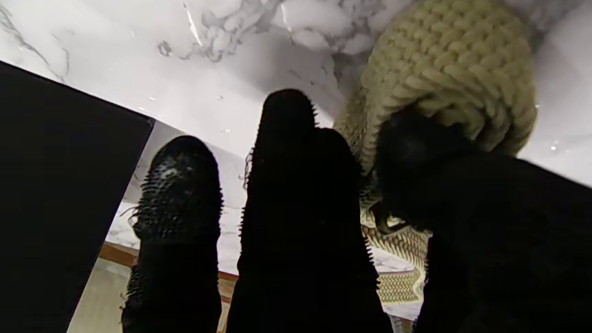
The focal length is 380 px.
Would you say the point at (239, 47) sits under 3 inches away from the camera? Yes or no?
no
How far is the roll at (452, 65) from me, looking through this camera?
roughly 3.4 inches
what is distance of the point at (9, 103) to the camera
roughly 6.4 inches
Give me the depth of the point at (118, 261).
roughly 25.4 inches
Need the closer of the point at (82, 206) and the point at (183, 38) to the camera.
the point at (183, 38)
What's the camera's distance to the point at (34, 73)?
roughly 6.7 inches
